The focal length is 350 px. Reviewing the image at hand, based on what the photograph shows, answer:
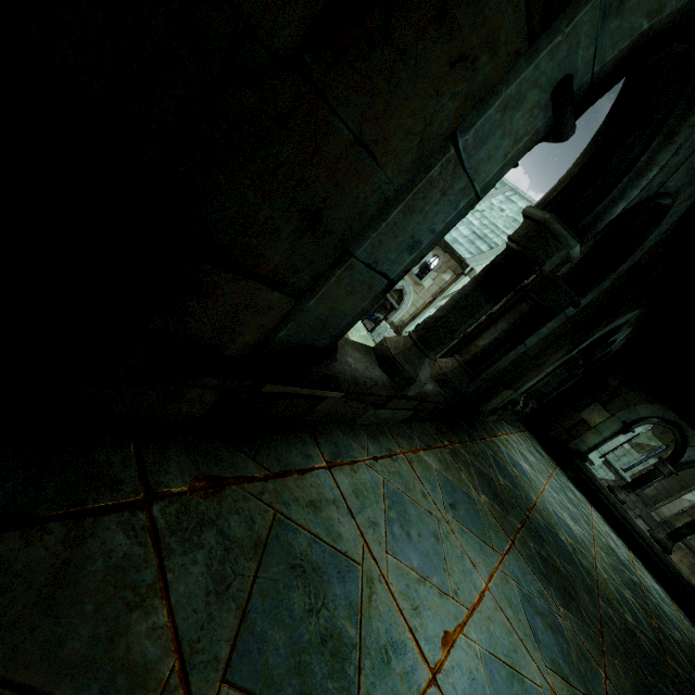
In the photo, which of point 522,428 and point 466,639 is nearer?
point 466,639

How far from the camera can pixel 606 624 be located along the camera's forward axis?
9.64 feet

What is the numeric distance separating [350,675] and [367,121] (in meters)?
1.52

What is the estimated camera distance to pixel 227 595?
0.98m

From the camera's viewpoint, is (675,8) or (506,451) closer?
(675,8)

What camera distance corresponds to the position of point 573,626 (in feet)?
8.08

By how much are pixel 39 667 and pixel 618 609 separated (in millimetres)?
4769

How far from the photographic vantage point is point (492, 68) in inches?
30.8

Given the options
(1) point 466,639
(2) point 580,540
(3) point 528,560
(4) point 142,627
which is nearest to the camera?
(4) point 142,627

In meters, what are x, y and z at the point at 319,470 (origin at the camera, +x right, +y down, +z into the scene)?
(-0.13, 0.58, 1.64)

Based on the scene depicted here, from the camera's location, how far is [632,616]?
3.66m

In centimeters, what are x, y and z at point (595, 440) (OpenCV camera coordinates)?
(516, 193, 722)

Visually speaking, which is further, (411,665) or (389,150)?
(411,665)

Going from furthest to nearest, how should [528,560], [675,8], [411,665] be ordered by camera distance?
[528,560] > [411,665] > [675,8]

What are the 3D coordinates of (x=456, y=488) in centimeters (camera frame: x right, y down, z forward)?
(84, 108, 266)

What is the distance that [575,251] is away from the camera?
1736mm

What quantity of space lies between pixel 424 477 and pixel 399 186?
202 cm

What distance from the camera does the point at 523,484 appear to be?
4199 mm

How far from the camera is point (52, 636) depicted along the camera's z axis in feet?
2.27

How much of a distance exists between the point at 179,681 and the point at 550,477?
6.40 m

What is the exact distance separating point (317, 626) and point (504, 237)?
2407cm

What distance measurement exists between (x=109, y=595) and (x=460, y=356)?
2606 millimetres

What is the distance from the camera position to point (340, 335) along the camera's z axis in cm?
130
